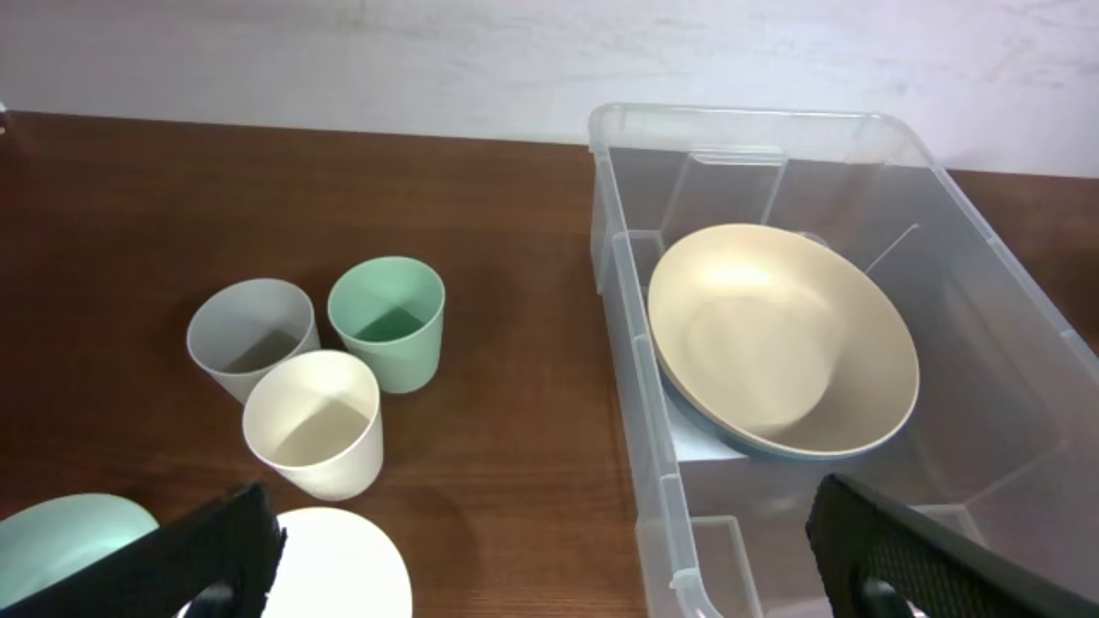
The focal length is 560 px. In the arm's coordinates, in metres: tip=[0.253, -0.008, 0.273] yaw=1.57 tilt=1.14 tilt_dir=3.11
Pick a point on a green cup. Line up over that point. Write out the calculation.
Green cup: at (387, 297)
Spot straight below the gripper: below the image
Offset right in the image: about -0.104 m
Offset up in the image: about 0.237 m
Image right, in the arm's axes = (cos(yaw), sin(yaw)) = (cos(1.57), sin(1.57)) = (0.001, 1.000)
Image up, in the arm's axes = (-sin(yaw), cos(yaw)) = (-1.000, 0.001)
Move = offset right * image right + offset up * image up = -0.104 * (0.001, 1.000) + 0.237 * (-1.000, 0.001) = (-0.237, -0.104) m
Goal = tip + move = (0.253, -0.008) + (-0.237, -0.104) = (0.016, -0.112) m
Length of the move = sqrt((-0.237)^2 + (-0.104)^2) = 0.259 m
Lined up already (within 0.02 m)? 0.259 >= 0.02, so no
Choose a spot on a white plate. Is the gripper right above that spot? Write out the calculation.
White plate: at (340, 577)
Spot straight below the gripper: below the image
Offset right in the image: about -0.102 m
Offset up in the image: about 0.050 m
Image right, in the arm's axes = (cos(yaw), sin(yaw)) = (cos(1.57), sin(1.57)) = (0.001, 1.000)
Image up, in the arm's axes = (-sin(yaw), cos(yaw)) = (-1.000, 0.001)
Move = offset right * image right + offset up * image up = -0.102 * (0.001, 1.000) + 0.050 * (-1.000, 0.001) = (-0.050, -0.102) m
Goal = tip + move = (0.253, -0.008) + (-0.050, -0.102) = (0.203, -0.110) m
Length of the move = sqrt((-0.050)^2 + (-0.102)^2) = 0.114 m
Lined up (within 0.02 m)? 0.114 >= 0.02, so no
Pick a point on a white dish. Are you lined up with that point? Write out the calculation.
White dish: at (780, 332)
Spot straight below the gripper: below the image
Offset right in the image: about 0.220 m
Offset up in the image: about 0.255 m
Image right, in the arm's axes = (cos(yaw), sin(yaw)) = (cos(1.57), sin(1.57)) = (0.001, 1.000)
Image up, in the arm's axes = (-sin(yaw), cos(yaw)) = (-1.000, 0.001)
Move = offset right * image right + offset up * image up = 0.220 * (0.001, 1.000) + 0.255 * (-1.000, 0.001) = (-0.255, 0.220) m
Goal = tip + move = (0.253, -0.008) + (-0.255, 0.220) = (-0.002, 0.212) m
Length of the move = sqrt((-0.255)^2 + 0.220^2) = 0.337 m
Lined up (within 0.02 m)? 0.337 >= 0.02, so no
